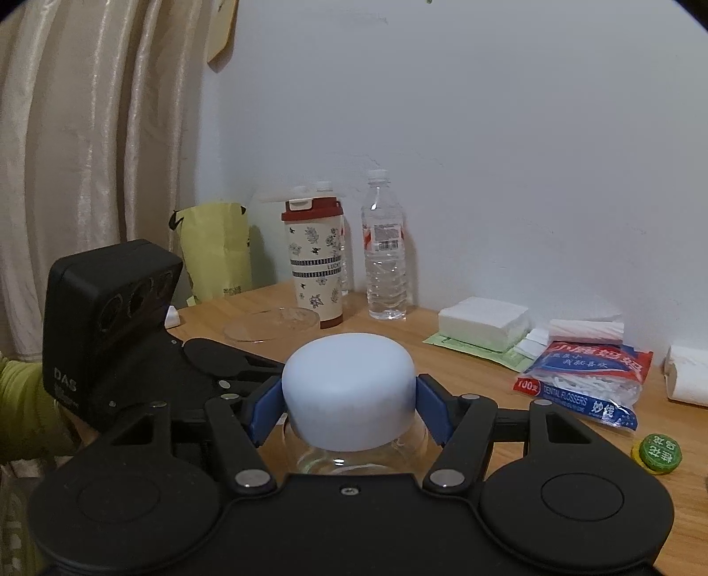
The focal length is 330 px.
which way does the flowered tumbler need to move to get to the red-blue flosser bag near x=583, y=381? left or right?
right

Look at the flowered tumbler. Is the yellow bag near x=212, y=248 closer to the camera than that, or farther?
farther

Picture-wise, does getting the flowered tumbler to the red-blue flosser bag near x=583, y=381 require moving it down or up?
down

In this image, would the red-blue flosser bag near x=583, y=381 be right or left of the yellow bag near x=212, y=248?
right

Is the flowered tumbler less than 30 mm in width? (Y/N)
N

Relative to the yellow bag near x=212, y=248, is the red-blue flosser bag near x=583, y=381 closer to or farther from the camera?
closer

